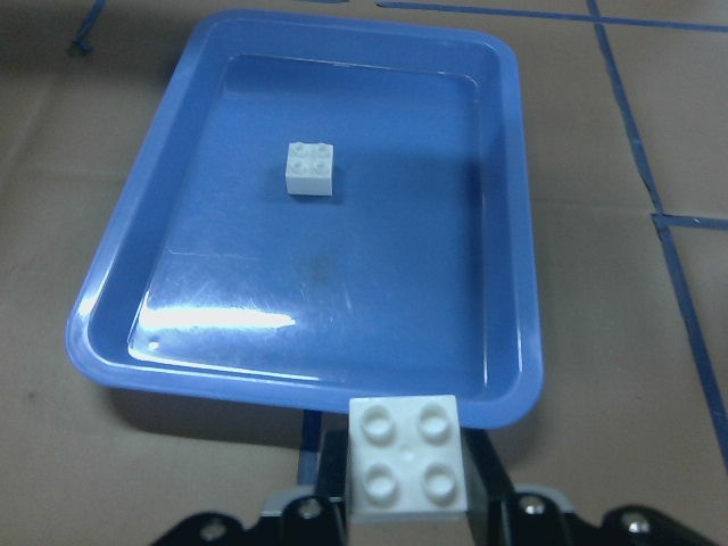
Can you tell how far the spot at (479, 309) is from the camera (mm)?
339 mm
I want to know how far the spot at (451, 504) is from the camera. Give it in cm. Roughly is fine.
13 cm
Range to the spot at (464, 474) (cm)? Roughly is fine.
13 cm
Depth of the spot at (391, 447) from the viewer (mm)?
141 mm
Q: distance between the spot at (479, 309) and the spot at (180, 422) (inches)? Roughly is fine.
8 in
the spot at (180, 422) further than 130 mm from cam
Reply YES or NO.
YES
